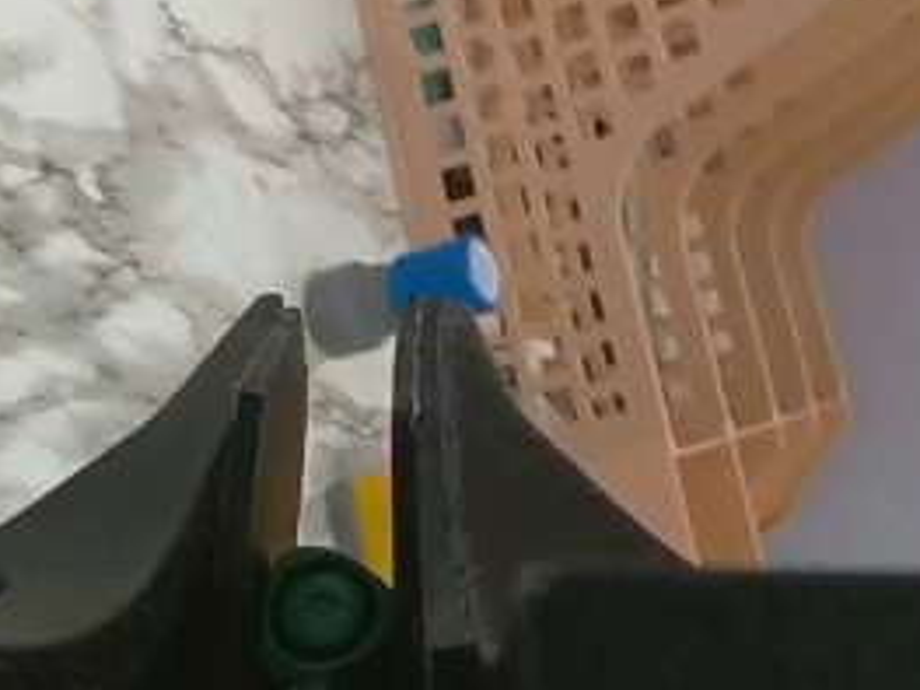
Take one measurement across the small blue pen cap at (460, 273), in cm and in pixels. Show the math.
Actual size ≈ 3.8 cm
Endpoints: (390, 273), (501, 273)
Size in pixels = 501 - 390 = 111 px
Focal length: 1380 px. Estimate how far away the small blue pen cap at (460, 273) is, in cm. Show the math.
Depth = focal length × actual size / size in pixels = 1380 × 3.8 / 111 = 47.2 cm
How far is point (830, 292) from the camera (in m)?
0.82
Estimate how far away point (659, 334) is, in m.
0.59
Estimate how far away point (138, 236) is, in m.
0.41
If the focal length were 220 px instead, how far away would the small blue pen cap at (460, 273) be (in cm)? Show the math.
Depth = focal length × actual size / size in pixels = 220 × 3.8 / 111 = 7.5 cm
